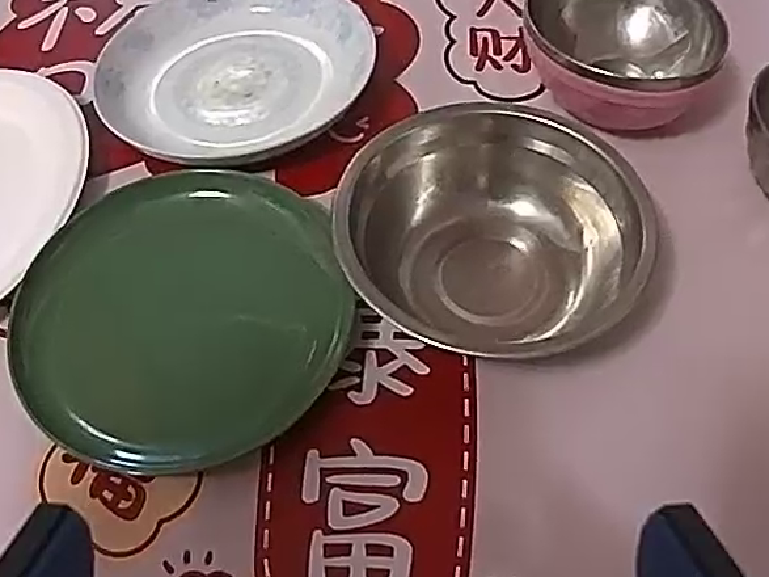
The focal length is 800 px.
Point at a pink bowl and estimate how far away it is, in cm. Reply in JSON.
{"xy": [630, 105], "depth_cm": 41.8}
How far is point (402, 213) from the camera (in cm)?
40.7
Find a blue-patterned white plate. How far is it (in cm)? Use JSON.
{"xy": [235, 68], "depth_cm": 50.4}
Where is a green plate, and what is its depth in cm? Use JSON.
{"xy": [182, 321], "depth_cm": 39.6}
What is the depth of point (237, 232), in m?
0.419
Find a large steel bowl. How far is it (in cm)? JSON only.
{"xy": [497, 232], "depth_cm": 42.4}
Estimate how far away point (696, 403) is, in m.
0.363
